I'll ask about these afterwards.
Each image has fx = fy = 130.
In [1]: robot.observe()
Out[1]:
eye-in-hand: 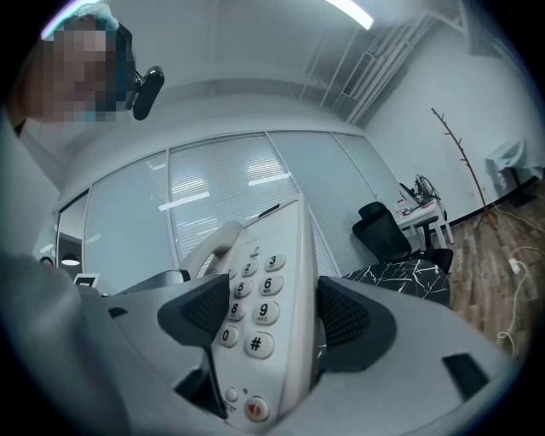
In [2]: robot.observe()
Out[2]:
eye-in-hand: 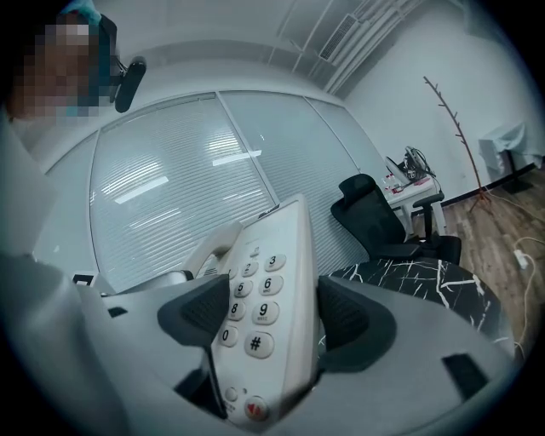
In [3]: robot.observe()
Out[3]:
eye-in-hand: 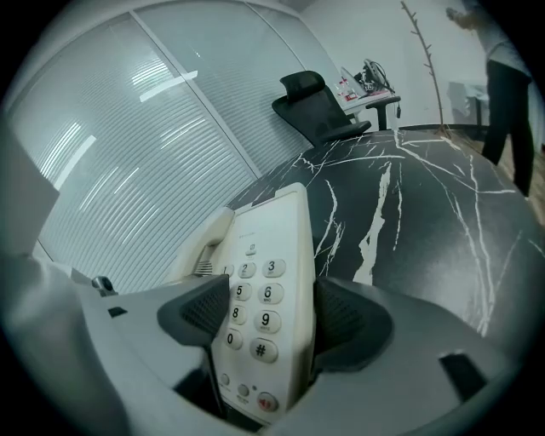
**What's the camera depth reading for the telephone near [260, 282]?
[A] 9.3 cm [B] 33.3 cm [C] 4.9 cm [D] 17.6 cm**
[A] 9.3 cm

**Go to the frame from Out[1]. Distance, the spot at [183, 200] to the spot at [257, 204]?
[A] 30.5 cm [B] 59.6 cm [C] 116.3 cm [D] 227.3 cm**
[B] 59.6 cm

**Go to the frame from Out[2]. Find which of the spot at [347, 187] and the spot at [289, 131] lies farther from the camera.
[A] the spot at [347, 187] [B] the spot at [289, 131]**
[B] the spot at [289, 131]

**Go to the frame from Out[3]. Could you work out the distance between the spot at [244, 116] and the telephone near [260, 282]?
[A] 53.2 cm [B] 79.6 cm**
[B] 79.6 cm

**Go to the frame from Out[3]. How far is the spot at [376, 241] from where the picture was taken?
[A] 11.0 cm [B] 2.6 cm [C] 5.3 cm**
[A] 11.0 cm

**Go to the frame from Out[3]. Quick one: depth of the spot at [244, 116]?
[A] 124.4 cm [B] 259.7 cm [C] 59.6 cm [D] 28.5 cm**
[C] 59.6 cm

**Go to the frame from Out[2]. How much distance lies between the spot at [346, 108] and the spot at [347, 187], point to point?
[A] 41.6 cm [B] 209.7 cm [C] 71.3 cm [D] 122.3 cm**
[B] 209.7 cm

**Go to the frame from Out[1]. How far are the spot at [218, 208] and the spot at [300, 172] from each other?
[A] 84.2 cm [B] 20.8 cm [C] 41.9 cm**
[A] 84.2 cm

